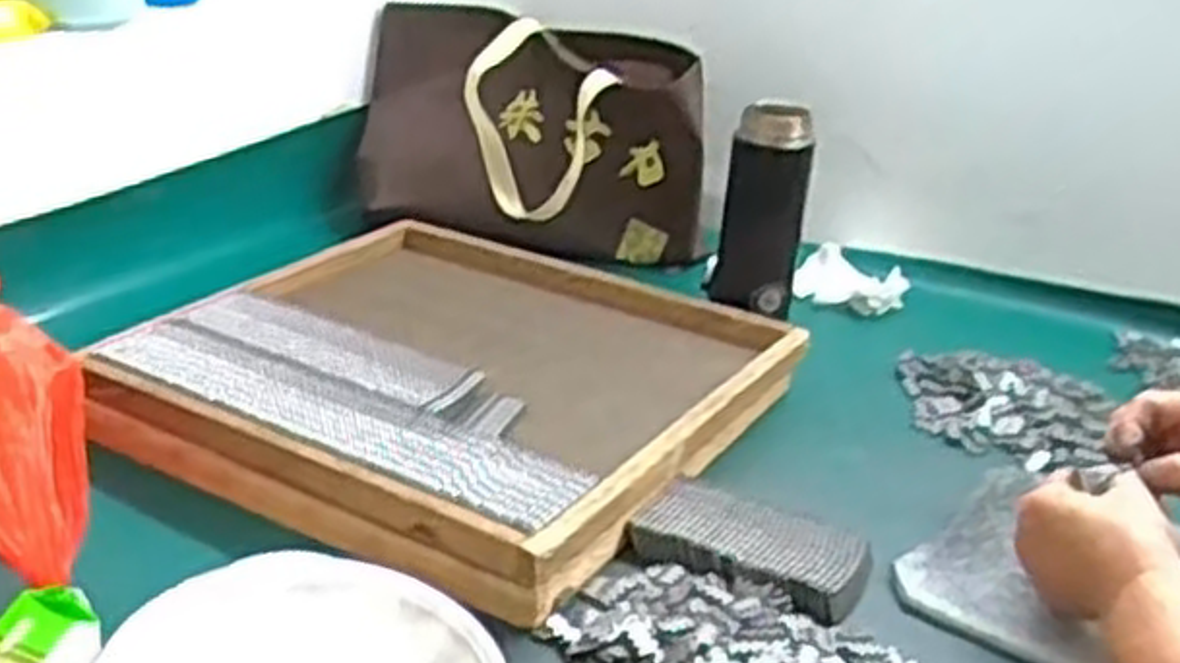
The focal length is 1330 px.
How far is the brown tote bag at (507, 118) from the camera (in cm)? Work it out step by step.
Edge pixels: (366, 101), (703, 164)
Actual span ≈ 32.7 cm
Apparent span = √((703 − 366)² + (164 − 101)²) = 343 px
Depth = focal length × actual span ÷ apparent span = 1330 × 32.7 ÷ 343 = 126.8 cm
